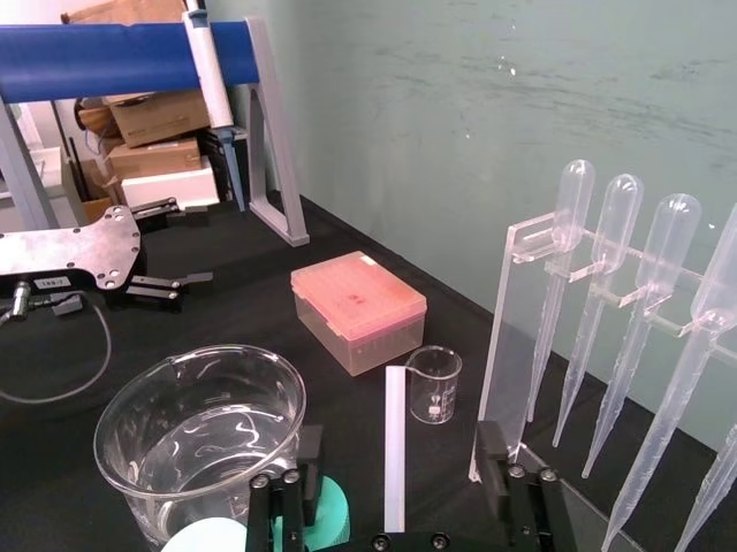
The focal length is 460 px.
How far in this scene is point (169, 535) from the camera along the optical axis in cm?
17.8

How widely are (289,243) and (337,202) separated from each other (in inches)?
25.83

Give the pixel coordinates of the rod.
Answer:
[394,449]

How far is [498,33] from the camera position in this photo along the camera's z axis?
0.667 meters

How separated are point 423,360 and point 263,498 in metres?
0.227

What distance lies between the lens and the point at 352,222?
1.208 metres

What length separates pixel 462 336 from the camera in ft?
1.475

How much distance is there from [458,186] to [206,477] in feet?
2.307

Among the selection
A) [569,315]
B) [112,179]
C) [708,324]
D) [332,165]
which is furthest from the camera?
[112,179]

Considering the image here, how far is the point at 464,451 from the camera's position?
33.2 cm

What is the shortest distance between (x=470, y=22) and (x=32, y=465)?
767 mm

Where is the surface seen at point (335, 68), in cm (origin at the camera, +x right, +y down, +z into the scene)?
(-8.7, -50.1, 105.0)

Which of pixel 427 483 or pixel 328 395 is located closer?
pixel 427 483

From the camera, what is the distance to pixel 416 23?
79.6 centimetres

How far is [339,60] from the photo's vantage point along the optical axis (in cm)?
103.1

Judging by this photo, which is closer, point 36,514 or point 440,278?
point 36,514

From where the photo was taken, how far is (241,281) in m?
0.545

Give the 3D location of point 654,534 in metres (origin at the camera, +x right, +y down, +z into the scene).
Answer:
(0.173, 0.154, 0.275)
